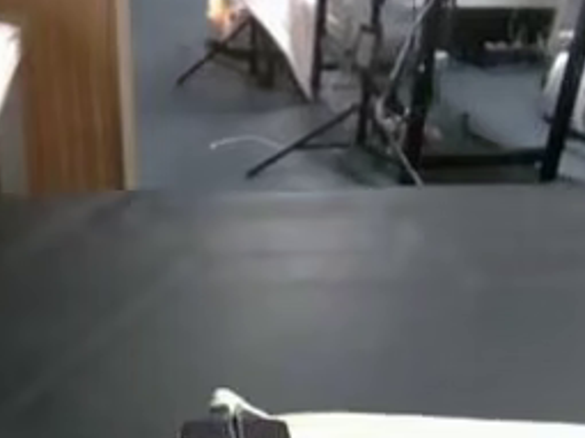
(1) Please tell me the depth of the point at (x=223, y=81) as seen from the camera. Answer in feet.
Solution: 11.2 feet.
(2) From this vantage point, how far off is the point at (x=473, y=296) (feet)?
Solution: 1.4 feet.
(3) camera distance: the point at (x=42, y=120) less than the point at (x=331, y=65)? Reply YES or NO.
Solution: YES.
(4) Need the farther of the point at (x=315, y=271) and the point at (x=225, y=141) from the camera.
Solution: The point at (x=225, y=141).
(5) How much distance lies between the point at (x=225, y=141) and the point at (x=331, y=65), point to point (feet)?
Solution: 3.1 feet.
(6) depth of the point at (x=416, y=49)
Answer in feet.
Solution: 7.7 feet.
